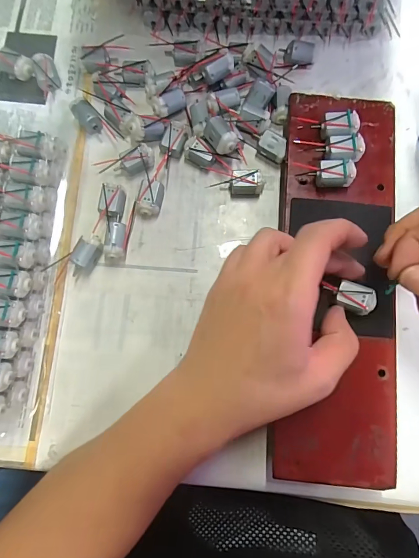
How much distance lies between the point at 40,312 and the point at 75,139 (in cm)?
15.2

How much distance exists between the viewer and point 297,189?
267mm

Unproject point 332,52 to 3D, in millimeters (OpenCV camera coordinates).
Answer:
(114, -210, 315)

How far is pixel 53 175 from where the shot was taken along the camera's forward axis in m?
0.279

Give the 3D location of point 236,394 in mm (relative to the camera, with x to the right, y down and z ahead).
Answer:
(15, 63, 186)

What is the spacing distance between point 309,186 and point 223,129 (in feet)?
0.266

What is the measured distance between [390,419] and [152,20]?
38.2 centimetres

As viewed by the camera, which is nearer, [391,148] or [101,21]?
[391,148]

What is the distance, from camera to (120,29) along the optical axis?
12.73 inches

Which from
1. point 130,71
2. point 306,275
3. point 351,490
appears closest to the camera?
point 306,275

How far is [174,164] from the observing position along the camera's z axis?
0.298m

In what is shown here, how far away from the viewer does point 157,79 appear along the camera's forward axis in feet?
0.963

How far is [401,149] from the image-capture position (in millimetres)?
301

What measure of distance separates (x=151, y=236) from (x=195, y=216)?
0.042 metres

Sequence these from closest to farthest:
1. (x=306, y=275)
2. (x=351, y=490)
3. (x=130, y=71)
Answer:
(x=306, y=275)
(x=351, y=490)
(x=130, y=71)

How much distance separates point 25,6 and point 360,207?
36.3 cm

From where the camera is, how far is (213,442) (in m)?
0.192

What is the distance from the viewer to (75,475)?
217 mm

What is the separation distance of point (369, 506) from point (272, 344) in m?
0.171

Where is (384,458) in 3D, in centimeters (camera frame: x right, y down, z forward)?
(11.8, 12.1, 23.0)

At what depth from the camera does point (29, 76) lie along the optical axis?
1.010ft

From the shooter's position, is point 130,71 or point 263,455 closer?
point 263,455

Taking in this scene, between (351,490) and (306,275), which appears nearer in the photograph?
(306,275)
